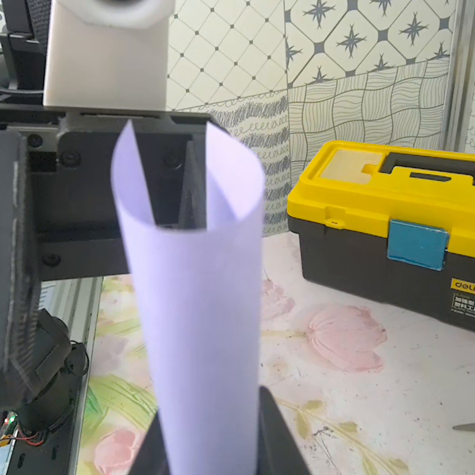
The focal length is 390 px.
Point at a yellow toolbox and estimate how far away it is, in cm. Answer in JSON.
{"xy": [473, 240], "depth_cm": 45.2}
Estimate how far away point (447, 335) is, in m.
0.529
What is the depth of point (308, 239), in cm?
59.5
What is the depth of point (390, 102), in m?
0.748
